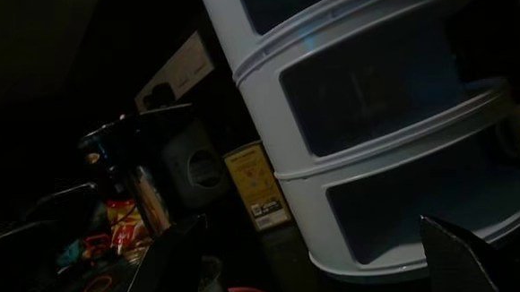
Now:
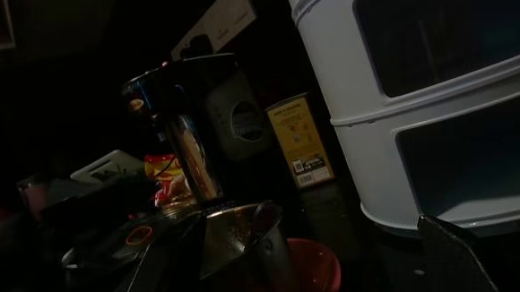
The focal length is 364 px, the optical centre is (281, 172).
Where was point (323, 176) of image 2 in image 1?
[280, 218]
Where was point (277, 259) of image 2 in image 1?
out of view
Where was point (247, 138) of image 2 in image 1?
[204, 185]
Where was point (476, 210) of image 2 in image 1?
[402, 256]
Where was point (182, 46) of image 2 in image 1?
[145, 93]
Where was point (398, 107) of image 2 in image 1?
[326, 165]
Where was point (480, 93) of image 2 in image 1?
[392, 154]
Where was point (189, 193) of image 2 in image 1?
[150, 238]
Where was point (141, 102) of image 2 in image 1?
[97, 156]
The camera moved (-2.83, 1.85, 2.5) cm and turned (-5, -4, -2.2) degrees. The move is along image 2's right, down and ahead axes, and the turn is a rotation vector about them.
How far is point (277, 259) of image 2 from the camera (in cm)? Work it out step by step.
Same point in image 1: out of view, so can't triangulate
Depth ≈ 24.1 cm
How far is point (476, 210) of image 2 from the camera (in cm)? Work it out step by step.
Same point in image 1: (402, 256)
Lens distortion: small
Without the rotation = (402, 256) rotated by (5, 4, 2.2) degrees = (426, 230)
Parallax in x = 426 − 476 = -50 px
Pixels from centre = 426 − 281 = 145 px
Depth = (focal length × move right − pixels from centre × move ahead) ÷ parallax = (364 × (-2.83) − 145 × 2.5) ÷ (-50) = (-1030.12 − 362.5) ÷ (-50) = -1392.62 ÷ (-50) = 27.9 cm
